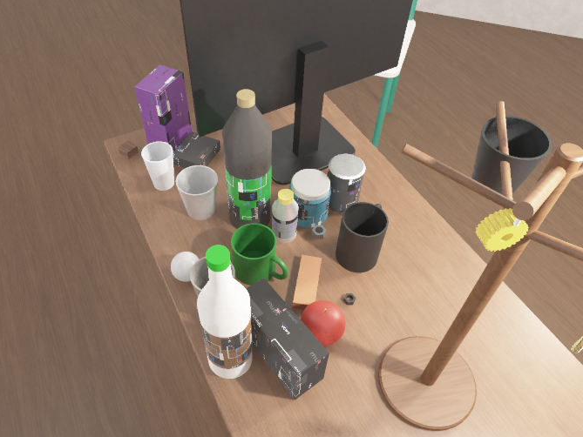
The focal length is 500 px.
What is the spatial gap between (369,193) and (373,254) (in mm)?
213

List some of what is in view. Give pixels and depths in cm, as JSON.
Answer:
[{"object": "box", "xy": [285, 340], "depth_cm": 76.9}, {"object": "bottle", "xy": [285, 217], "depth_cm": 95.3}, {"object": "cup", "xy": [519, 145], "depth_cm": 63.9}, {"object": "can", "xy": [345, 181], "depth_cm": 99.6}]

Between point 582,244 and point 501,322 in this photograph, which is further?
point 582,244

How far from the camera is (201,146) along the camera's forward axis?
1150mm

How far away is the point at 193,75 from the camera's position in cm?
88.3

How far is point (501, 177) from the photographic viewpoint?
58.4cm

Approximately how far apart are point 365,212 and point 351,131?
0.35 meters

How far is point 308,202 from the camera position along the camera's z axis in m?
0.98

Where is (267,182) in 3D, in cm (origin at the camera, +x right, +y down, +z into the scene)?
(-4.5, -6.9, 94.8)

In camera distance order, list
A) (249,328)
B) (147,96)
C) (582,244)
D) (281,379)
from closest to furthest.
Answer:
(249,328) < (281,379) < (147,96) < (582,244)

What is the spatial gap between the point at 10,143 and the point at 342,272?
73.43 inches

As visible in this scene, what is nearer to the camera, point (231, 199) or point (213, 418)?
point (231, 199)

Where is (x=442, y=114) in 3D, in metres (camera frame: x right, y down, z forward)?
(0.711, -0.492, 2.405)

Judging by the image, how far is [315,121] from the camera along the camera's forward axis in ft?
3.64

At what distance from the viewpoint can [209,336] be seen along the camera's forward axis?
28.53 inches

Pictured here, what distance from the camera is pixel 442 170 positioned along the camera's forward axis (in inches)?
20.02

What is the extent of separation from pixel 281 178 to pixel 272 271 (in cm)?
26.1

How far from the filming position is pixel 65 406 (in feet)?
4.75
